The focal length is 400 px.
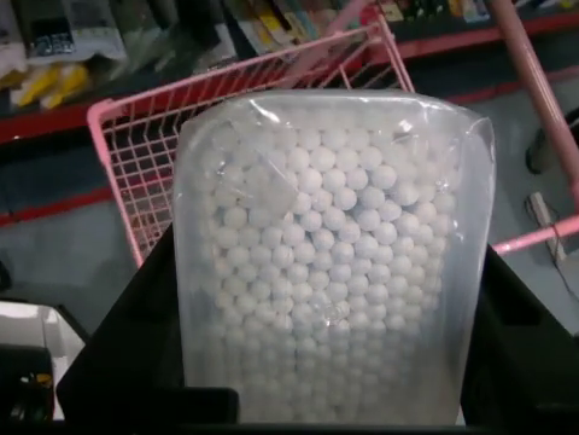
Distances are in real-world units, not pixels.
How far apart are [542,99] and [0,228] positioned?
1.222 m

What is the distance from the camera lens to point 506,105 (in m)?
1.582

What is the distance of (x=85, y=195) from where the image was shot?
1033mm

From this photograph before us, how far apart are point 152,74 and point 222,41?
0.503ft

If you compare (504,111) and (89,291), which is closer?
(89,291)

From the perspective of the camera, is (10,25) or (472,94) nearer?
(10,25)

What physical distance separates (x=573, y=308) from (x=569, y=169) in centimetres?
131.8

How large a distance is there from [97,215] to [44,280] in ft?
0.715

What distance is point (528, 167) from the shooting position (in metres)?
1.600

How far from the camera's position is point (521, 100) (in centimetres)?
159.8

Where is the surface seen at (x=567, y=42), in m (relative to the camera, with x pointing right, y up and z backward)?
(1.072, 0.675, -1.563)

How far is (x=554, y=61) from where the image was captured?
5.022 feet

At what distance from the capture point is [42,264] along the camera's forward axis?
1053 mm

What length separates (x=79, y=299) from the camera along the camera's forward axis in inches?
42.12

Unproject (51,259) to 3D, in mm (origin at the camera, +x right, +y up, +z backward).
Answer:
(-646, -113, -1059)

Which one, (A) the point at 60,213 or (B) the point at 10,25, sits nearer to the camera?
(B) the point at 10,25

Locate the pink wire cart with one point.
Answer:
[259,83]

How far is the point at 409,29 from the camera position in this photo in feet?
3.137
